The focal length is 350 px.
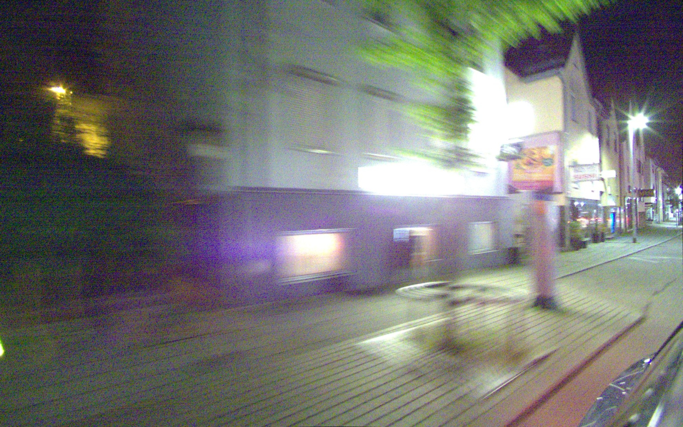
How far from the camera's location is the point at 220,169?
6.07m

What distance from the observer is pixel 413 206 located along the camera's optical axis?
7922 millimetres

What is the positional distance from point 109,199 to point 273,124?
8.78 ft

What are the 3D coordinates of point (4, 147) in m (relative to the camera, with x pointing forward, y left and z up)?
(4.28, 4.03, 0.73)

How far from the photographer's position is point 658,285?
7.50 metres

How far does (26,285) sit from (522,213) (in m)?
14.8

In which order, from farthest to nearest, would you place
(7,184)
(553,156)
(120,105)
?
1. (553,156)
2. (120,105)
3. (7,184)

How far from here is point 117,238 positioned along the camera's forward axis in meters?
4.62

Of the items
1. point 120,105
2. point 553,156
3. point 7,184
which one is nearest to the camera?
point 7,184

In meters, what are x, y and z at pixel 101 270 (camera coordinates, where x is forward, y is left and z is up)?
(5.48, 3.65, -0.91)

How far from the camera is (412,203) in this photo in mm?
7948

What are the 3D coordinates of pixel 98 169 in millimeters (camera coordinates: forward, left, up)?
(4840, 3276, 521)

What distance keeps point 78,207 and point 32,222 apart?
449mm

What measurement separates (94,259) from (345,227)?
404cm

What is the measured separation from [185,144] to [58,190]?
10.2 feet

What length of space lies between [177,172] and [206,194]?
5.28 feet

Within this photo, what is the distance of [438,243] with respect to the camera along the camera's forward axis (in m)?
8.66

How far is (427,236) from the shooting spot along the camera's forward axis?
28.7ft

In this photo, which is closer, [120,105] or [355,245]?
[120,105]

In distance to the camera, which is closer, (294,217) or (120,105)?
(120,105)

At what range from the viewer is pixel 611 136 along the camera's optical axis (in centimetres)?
2358

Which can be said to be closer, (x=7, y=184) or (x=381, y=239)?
(x=7, y=184)

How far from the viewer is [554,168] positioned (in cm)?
1524
